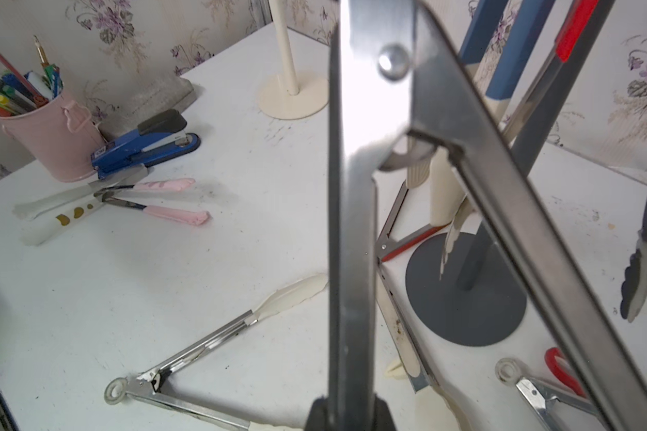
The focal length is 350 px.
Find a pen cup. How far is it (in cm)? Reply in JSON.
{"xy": [54, 130], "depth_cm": 48.4}
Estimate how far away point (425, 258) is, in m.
0.44
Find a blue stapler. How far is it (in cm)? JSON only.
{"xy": [124, 154], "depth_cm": 53.2}
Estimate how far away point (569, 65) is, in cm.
19.7
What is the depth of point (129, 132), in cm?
53.6
